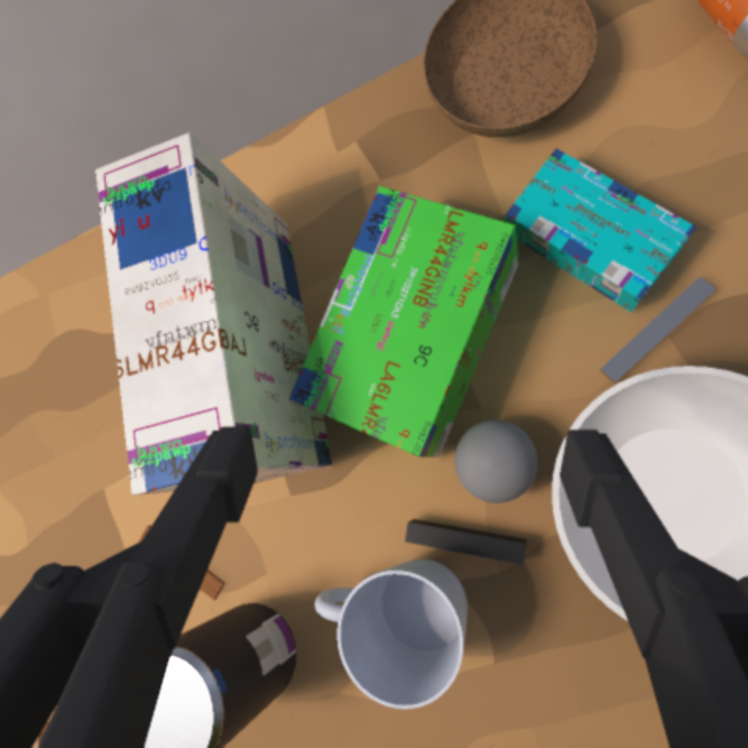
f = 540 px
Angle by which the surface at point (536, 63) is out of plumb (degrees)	90
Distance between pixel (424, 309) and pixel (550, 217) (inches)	4.6
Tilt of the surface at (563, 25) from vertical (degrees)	41
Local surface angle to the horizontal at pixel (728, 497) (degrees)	0
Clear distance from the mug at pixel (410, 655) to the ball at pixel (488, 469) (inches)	2.2
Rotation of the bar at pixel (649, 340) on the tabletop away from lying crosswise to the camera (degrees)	42
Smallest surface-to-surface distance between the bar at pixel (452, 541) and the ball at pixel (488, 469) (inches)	1.0
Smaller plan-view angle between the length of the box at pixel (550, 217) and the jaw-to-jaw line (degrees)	38
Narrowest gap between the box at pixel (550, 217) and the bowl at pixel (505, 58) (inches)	1.0
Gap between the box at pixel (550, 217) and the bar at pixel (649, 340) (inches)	0.6
